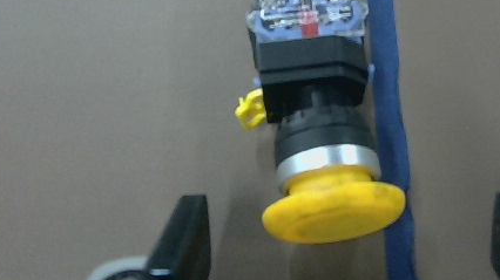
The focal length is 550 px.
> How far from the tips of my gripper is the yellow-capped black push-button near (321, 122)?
30 mm
